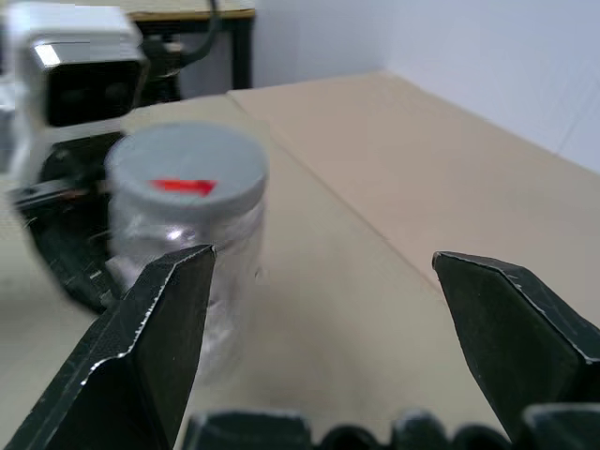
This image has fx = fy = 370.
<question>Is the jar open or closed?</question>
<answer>Closed</answer>
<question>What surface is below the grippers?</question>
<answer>They are above a plain, light tan tabletop.</answer>
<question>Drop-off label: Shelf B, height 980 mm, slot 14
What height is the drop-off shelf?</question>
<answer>980 mm</answer>
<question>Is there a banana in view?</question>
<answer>No, there isn't.</answer>
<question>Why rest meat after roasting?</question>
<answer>Resting lets the juices settle so less is lost when the meat is cut.</answer>
<question>What's the camera depth reading for the lid near <187, 176>? [inches]</question>
<answer>4.5 inches.</answer>
